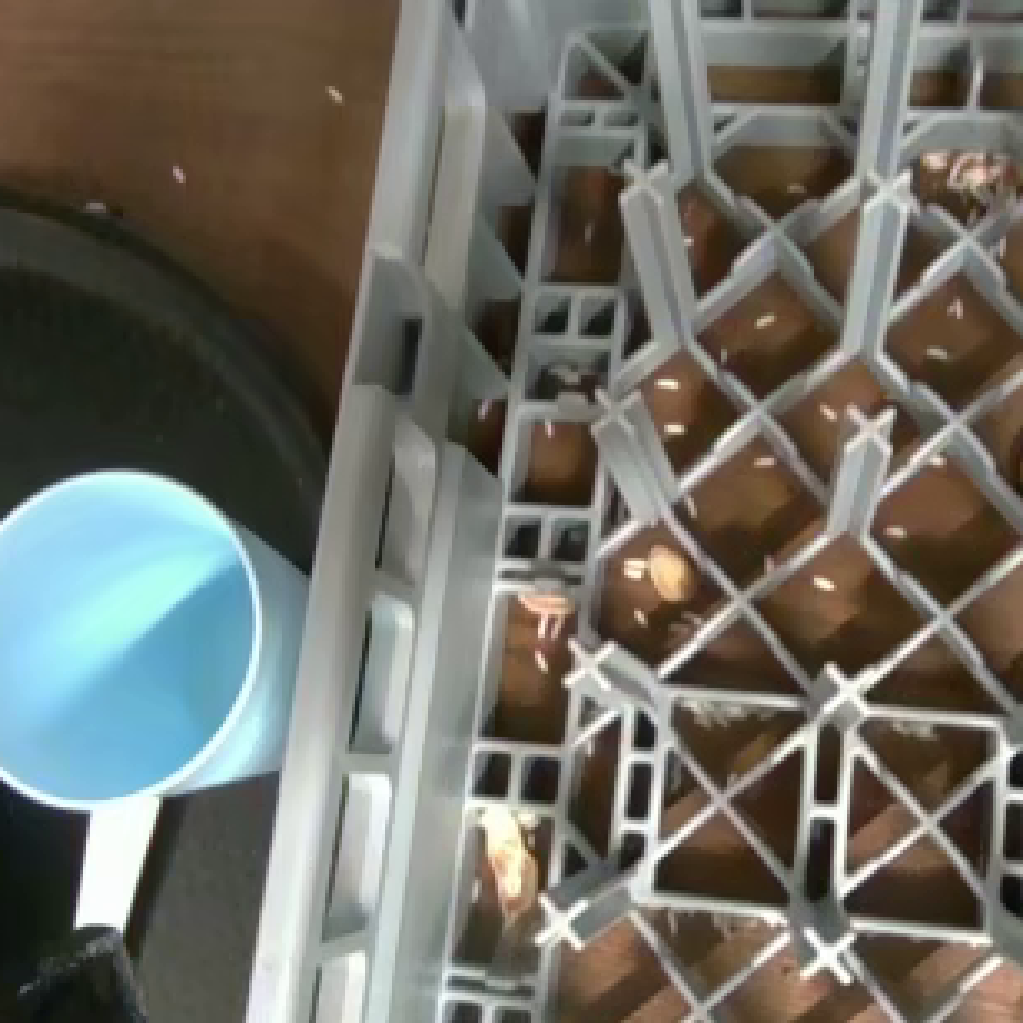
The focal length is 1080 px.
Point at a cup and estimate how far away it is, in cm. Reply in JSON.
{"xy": [127, 602], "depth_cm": 29.2}
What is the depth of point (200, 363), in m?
0.34
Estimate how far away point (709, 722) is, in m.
0.30
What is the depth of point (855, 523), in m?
0.29
